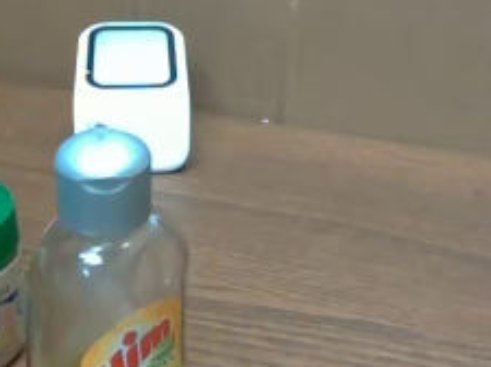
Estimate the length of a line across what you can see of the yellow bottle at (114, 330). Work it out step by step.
Real size ≈ 5.4 cm
Edge pixels: (29, 330), (184, 330)
Size in the image = 184 - 29 = 155 px
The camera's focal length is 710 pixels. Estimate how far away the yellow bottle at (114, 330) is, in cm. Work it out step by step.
Distance = focal length * real size / size in the image = 710 * 5.4 / 155 = 24.7 cm
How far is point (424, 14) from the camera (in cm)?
57.0
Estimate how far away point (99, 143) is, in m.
0.222
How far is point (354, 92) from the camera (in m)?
0.618
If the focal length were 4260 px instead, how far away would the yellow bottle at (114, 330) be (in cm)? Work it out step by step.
Distance = focal length * real size / size in the image = 4260 * 5.4 / 155 = 148.4 cm
